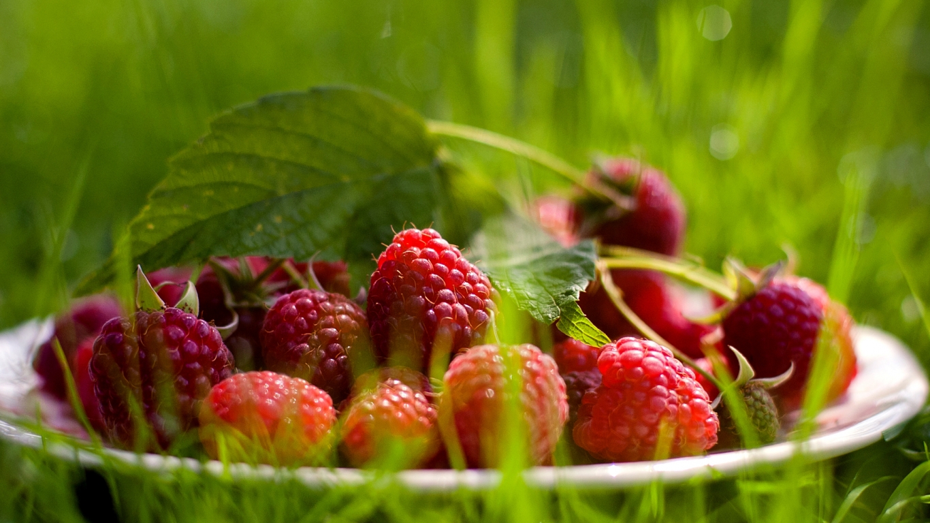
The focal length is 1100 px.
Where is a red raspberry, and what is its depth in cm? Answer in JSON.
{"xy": [155, 374], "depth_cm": 15.4}
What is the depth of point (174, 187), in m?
0.18
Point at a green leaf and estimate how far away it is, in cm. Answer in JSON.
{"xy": [291, 182], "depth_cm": 18.9}
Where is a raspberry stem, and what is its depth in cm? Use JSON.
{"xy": [530, 155], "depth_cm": 21.9}
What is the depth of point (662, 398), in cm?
15.5
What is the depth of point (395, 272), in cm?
16.2
